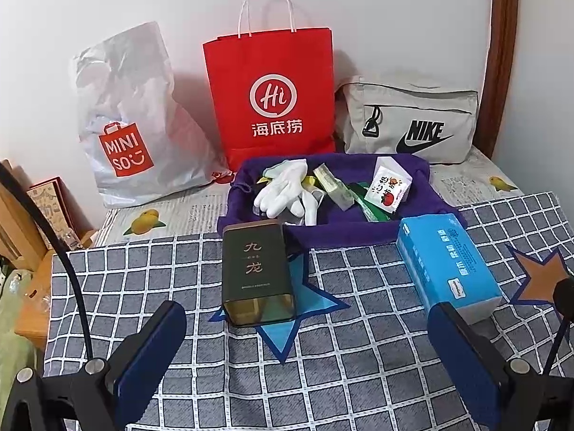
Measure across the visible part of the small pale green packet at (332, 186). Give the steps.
Physical size: about 8.9 cm
Edge pixels: (314, 169), (352, 205)
Apparent size = sqrt((352 - 314)^2 + (205 - 169)^2) = 52 px
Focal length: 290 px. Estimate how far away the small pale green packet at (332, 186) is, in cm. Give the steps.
Depth = focal length * physical size / apparent size = 290 * 8.9 / 52 = 49.6 cm
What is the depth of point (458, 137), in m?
0.57
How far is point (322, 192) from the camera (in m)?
0.46
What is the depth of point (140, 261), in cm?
39.5
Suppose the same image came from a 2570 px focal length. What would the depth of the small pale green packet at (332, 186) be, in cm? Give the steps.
Depth = focal length * physical size / apparent size = 2570 * 8.9 / 52 = 439.9 cm
